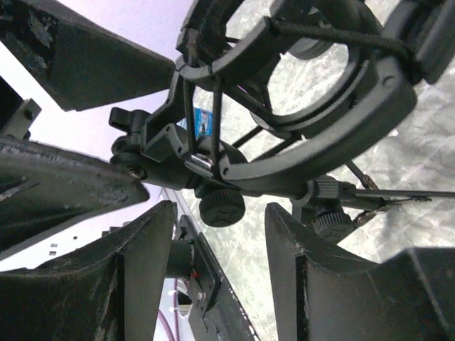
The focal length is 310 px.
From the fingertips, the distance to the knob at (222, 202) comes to 0.6 centimeters.
